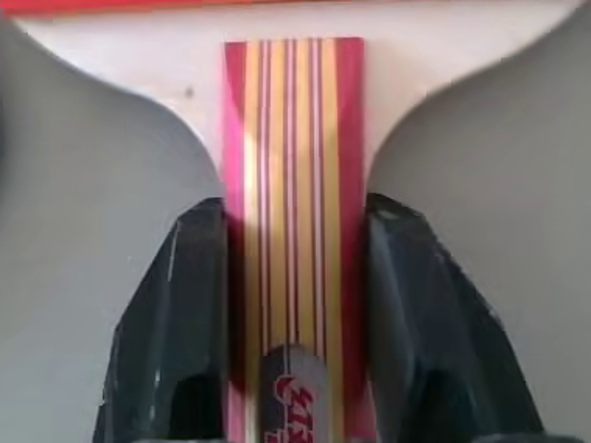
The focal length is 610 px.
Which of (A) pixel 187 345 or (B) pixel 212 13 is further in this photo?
(B) pixel 212 13

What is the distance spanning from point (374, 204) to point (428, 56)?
0.03m

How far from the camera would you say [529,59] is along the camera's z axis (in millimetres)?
126

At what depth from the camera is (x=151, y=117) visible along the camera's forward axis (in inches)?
5.03

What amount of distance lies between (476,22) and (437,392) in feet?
0.22

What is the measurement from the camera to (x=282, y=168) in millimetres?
104

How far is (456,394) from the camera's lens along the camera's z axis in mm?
79

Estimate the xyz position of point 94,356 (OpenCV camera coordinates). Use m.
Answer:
(-0.043, 0.029, 0.128)

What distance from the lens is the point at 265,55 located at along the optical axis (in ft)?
0.35

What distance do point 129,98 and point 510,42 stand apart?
76 mm

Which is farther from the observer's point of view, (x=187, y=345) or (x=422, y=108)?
(x=422, y=108)

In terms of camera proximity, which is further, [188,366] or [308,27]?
[308,27]

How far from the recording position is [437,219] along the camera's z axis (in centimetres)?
12.5

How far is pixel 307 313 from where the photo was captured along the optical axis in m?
0.10

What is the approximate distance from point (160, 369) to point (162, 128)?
6.6 cm

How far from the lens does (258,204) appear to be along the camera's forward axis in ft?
0.34

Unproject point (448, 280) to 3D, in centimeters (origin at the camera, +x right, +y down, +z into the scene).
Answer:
(2.3, 0.9, 9.4)

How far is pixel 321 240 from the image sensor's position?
105mm

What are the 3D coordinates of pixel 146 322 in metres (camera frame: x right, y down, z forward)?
(-0.020, 0.014, 0.083)

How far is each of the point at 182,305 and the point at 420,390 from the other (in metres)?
0.03

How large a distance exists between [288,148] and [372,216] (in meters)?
0.02
